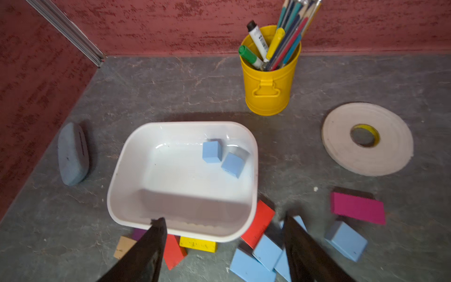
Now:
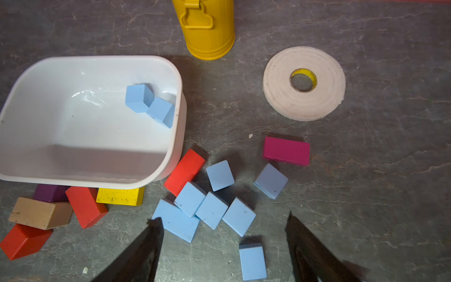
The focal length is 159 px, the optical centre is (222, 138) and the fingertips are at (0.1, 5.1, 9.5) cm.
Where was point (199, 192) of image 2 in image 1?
[276, 246]
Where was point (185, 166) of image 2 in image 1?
[258, 218]
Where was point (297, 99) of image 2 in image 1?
[361, 154]
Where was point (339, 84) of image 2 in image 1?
[405, 139]
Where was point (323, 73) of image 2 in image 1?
[386, 128]
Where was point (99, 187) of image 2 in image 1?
[192, 236]
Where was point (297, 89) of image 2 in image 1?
[359, 144]
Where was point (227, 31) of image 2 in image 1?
[287, 94]
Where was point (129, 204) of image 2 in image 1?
[208, 250]
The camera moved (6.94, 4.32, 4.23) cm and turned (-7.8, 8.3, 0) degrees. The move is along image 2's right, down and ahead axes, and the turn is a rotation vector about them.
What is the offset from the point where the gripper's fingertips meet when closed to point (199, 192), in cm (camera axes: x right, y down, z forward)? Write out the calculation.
In image 1: (276, 246)
Lens distortion: small
Without the rotation = (276, 246) rotated by (7.8, -8.3, 0) degrees = (248, 214)
Disparity in x = 248 − 199 = 49 px
Pixels from centre = 248 − 222 = 26 px
Depth = (focal length × move right − pixels from centre × move ahead) ÷ disparity = (159 × 6.94 − 26 × 4.23) ÷ 49 = (1103.46 − 109.98) ÷ 49 = 993.48 ÷ 49 = 20.3 cm
Right of the camera ≈ -2.9 cm
Down from the camera ≈ 6.5 cm
Offset = (right, down, depth) − fingertips = (-2.9, 6.5, 20.3) − (0.1, 5.1, 9.5) = (-3.0, 1.4, 10.8) cm
Between the fingers? no
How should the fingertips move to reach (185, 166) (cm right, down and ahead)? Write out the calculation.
In image 1: (258, 218)
Lens distortion: small
Without the rotation = (258, 218) rotated by (7.8, -8.3, 0) degrees = (233, 191)
Disparity in x = 233 − 185 = 48 px
Pixels from centre = 233 − 222 = 11 px
Depth = (focal length × move right − pixels from centre × move ahead) ÷ disparity = (159 × 6.94 − 11 × 4.23) ÷ 48 = (1103.46 − 46.53) ÷ 48 = 1056.93 ÷ 48 = 22.0 cm
Right of the camera ≈ -5.2 cm
Down from the camera ≈ 3.7 cm
Offset = (right, down, depth) − fingertips = (-5.2, 3.7, 22.0) − (0.1, 5.1, 9.5) = (-5.3, -1.4, 12.5) cm
Between the fingers? no
